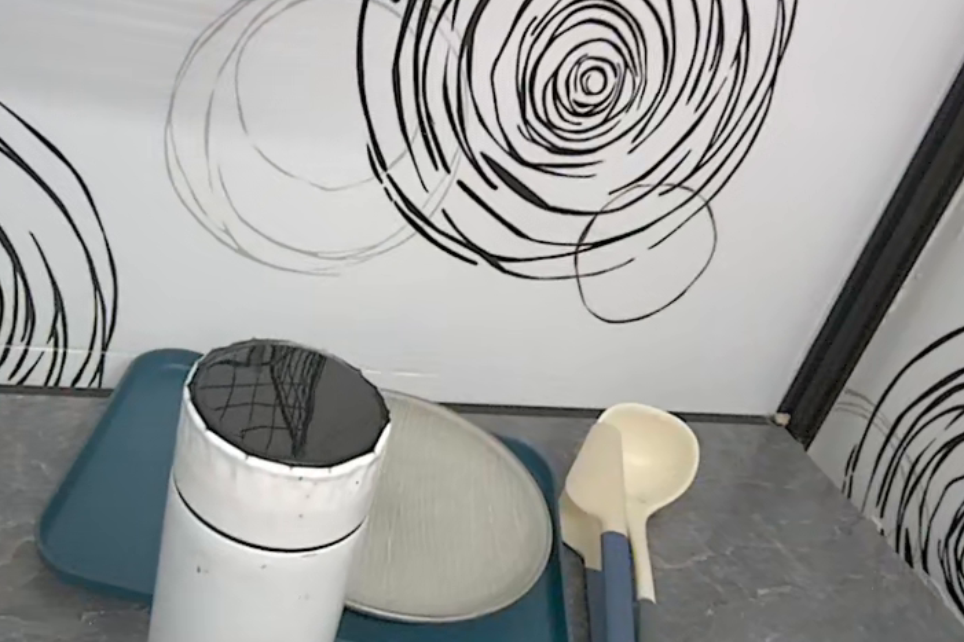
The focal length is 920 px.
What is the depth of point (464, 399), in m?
0.76
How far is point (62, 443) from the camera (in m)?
0.58
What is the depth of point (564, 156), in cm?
67.1
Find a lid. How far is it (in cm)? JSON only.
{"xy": [286, 404], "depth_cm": 28.0}
